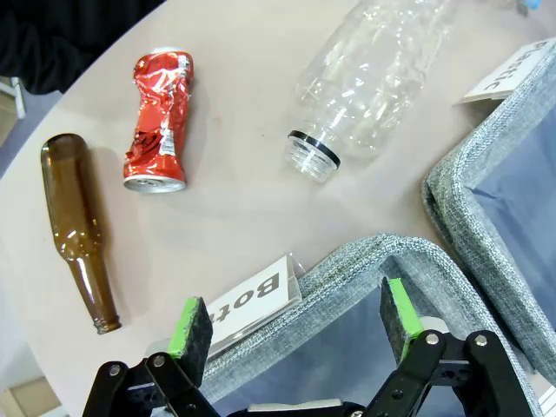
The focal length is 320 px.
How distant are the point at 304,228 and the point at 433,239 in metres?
0.11

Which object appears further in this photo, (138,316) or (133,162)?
(138,316)

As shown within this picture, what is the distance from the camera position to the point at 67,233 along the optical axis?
23.8cm

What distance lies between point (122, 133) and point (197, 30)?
134mm

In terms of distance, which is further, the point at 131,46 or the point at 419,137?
the point at 131,46

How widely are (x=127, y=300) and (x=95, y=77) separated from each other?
261mm

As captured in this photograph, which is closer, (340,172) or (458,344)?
(458,344)

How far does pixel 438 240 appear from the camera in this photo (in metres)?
0.23

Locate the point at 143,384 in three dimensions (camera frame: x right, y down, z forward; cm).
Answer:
(-4.5, 5.7, 8.8)

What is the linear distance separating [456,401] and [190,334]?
0.25 metres

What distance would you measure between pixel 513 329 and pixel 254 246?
0.21 metres

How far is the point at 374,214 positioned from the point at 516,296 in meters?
0.13

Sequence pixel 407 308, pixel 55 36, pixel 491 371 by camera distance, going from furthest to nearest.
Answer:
pixel 55 36 → pixel 407 308 → pixel 491 371

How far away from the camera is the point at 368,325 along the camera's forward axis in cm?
23.4

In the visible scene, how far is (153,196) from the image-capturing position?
277mm

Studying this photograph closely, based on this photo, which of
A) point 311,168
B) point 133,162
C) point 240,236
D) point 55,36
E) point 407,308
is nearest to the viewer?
point 407,308

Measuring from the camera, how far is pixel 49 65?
0.32 metres

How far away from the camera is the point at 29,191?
31.1 centimetres

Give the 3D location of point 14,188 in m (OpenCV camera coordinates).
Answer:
(-0.361, -0.033, 0.319)

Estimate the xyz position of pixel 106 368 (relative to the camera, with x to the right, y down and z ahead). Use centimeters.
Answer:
(-5.9, 5.3, 8.7)

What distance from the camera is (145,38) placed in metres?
0.30

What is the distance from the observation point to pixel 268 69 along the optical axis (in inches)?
10.66

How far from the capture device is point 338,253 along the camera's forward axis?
0.23 meters
